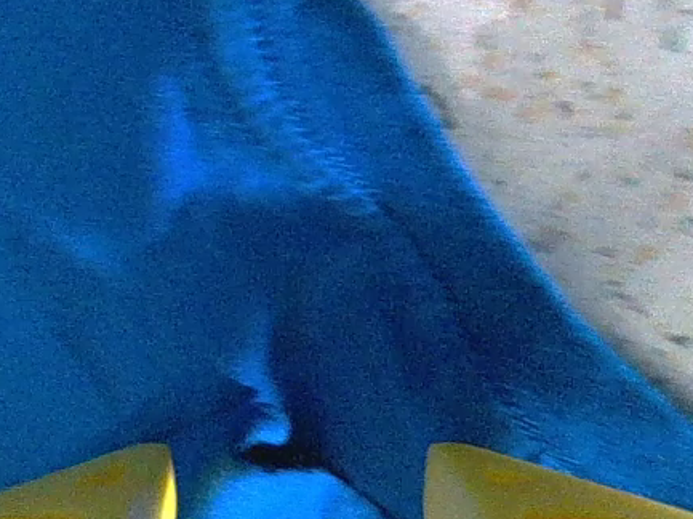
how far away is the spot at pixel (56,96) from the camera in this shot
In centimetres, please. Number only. 11.2
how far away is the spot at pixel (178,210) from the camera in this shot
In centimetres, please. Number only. 10.9
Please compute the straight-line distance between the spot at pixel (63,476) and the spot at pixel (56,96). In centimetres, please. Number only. 7.1
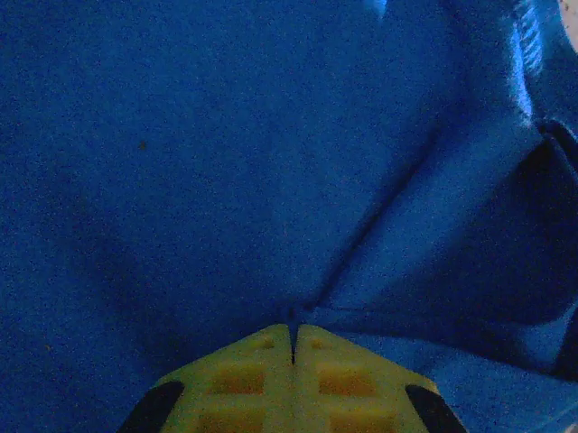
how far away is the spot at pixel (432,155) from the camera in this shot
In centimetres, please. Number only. 10.8
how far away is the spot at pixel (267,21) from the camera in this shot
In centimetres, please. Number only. 8.7
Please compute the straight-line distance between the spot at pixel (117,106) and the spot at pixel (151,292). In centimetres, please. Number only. 4.4
